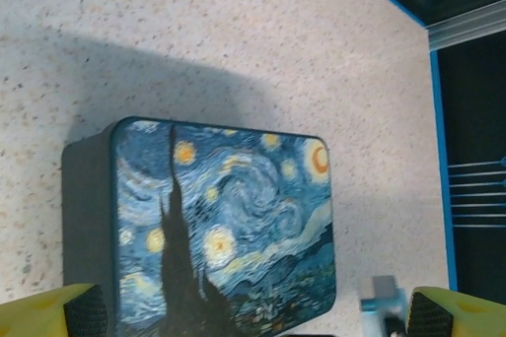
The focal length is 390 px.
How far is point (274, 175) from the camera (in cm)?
25.0
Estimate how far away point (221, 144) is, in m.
0.22
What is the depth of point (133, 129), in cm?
18.5
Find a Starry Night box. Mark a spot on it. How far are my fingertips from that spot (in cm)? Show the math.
Where the fingertips would meet: at (253, 304), depth ≈ 9.3 cm
Starry Night box: at (199, 224), depth ≈ 20.5 cm
Ahead = object depth − fingertip depth = 20.5 − 9.3 = 11.2 cm
Right of the fingertips ≈ -2.7 cm
Down from the fingertips ≈ -0.2 cm
Total distance = √(ahead² + right² + down²) = √(11.2² + (-2.7)² + (-0.2)²) = 11.5 cm
